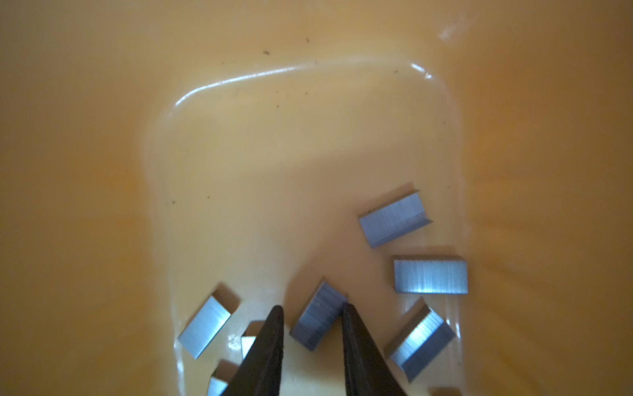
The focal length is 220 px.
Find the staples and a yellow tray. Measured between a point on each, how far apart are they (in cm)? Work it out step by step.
Staples: at (429, 276), depth ~ 8.7 cm
Yellow tray: at (102, 172), depth ~ 8.6 cm
Offset in the image plane ~ 13.3 cm
Depth offset = 8.7 - 8.6 = 0.1 cm
Straight-line distance = sqrt(offset in the image plane**2 + depth offset**2) = sqrt(13.3**2 + 0.1**2) = 13.3 cm
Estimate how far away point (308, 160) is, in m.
0.097
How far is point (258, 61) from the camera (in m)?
0.093
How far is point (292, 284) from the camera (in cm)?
9.9
